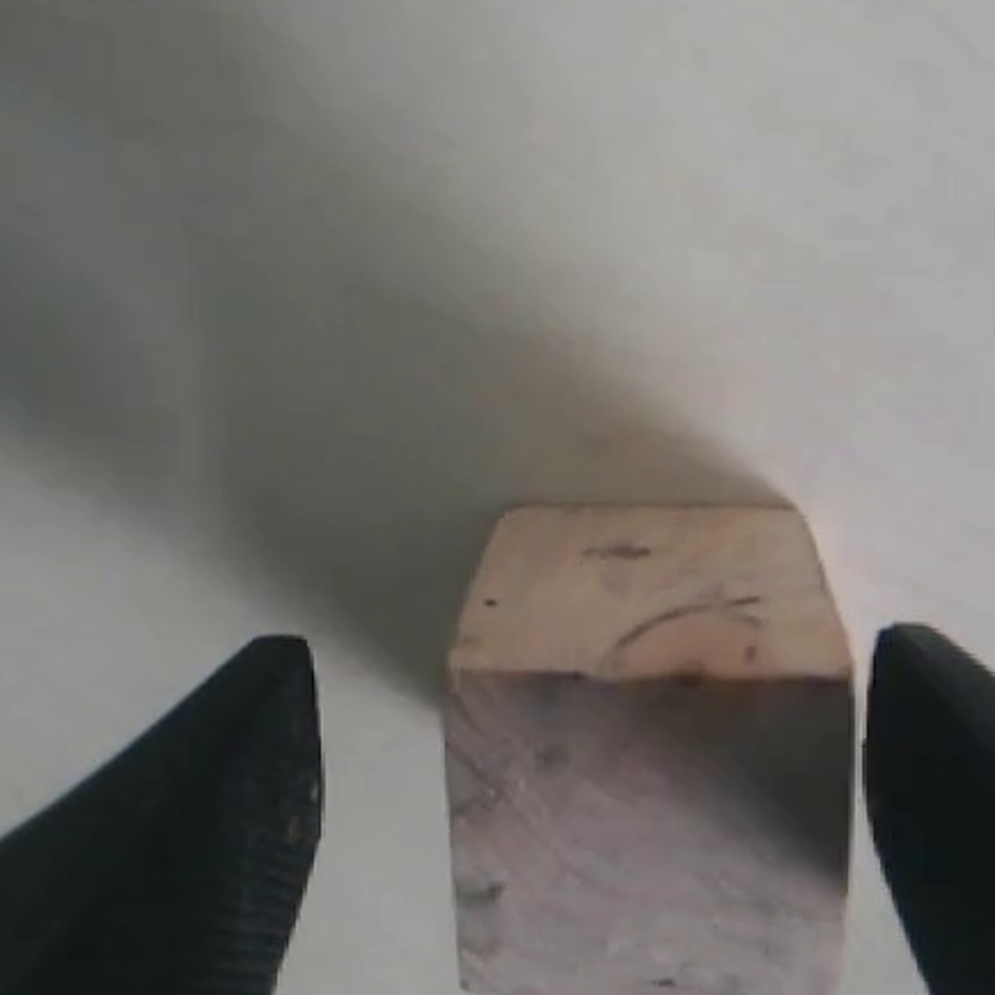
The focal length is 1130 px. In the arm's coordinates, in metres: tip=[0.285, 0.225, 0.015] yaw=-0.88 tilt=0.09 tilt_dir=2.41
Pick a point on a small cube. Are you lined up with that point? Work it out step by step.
Small cube: pixel (654, 743)
Going straight down, the gripper lands at: (592, 719)
Gap right in the picture ~ 0.007 m
Gap up in the picture ~ 0.006 m, ignoring height (the point only appears below the landing spot because of the viewpoint)
Picture right, in the arm's axes = (cos(yaw), sin(yaw)) = (cos(-0.88), sin(-0.88)) = (0.637, -0.771)
Picture up, in the arm's axes = (-sin(yaw), cos(yaw)) = (0.771, 0.637)
Move = gap right * picture right + gap up * picture up = 0.007 * (0.637, -0.771) + 0.006 * (0.771, 0.637) = (0.009, -0.002) m
Target = tip + move = (0.285, 0.225) + (0.009, -0.002) = (0.294, 0.223) m
Length of the move = sqrt(0.009**2 + (-0.002)**2) = 0.009 m
Lined up (within 0.02 m)? 0.009 < 0.02, so yes
